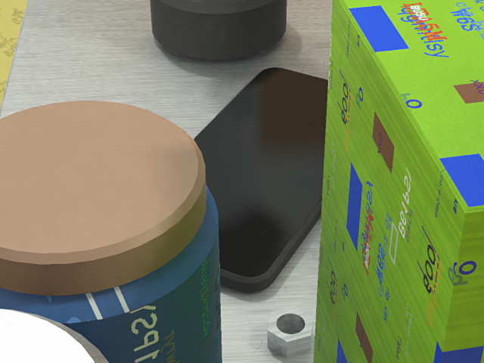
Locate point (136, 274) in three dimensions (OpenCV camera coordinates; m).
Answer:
(-0.028, 0.025, 0.264)

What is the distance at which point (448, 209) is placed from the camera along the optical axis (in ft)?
0.626

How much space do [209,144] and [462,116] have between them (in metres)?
0.258

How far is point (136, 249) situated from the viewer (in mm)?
259

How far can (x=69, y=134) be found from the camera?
0.297 metres

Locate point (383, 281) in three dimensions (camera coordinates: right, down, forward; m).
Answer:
(0.035, 0.025, 0.242)

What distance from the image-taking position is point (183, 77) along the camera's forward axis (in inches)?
20.53

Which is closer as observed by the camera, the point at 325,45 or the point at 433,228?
the point at 433,228

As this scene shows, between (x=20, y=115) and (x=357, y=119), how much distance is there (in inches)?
4.48

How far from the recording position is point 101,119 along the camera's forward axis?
0.996ft

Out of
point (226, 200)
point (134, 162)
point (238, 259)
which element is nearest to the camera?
point (134, 162)

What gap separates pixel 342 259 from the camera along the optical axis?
28.0cm

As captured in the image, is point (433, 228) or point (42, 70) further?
point (42, 70)

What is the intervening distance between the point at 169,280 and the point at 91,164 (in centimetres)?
4.2

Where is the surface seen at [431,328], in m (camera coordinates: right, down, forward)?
(0.040, 0.031, 0.210)

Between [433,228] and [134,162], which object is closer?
[433,228]

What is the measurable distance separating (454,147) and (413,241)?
0.027m

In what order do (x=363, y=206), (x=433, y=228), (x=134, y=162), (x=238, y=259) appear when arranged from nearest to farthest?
(x=433, y=228)
(x=363, y=206)
(x=134, y=162)
(x=238, y=259)

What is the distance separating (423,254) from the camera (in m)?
0.209

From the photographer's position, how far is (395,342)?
0.782 ft

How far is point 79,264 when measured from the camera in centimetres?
25.5

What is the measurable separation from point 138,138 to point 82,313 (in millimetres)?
59
